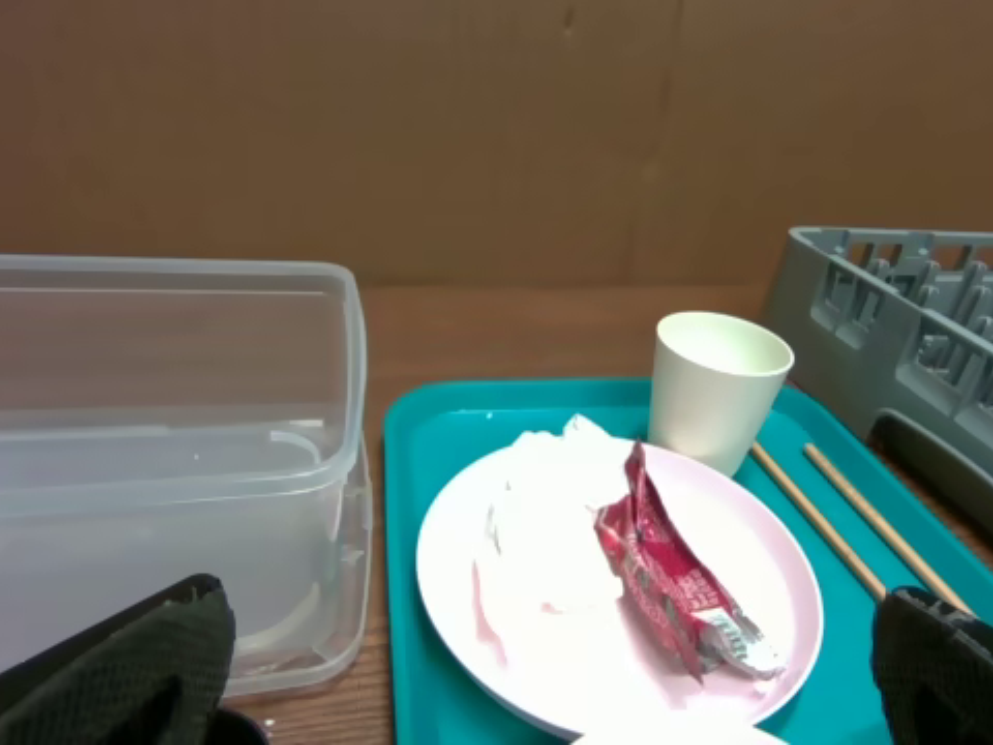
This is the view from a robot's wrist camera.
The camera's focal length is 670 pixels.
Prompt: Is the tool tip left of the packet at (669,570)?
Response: Yes.

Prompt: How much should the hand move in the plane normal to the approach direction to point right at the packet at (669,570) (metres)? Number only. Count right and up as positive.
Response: (0.052, -0.145)

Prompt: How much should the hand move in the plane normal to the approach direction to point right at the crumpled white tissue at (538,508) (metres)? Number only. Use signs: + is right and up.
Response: (-0.009, -0.135)

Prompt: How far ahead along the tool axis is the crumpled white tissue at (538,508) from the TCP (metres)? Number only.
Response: 0.201

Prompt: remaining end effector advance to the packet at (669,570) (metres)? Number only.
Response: 0.168

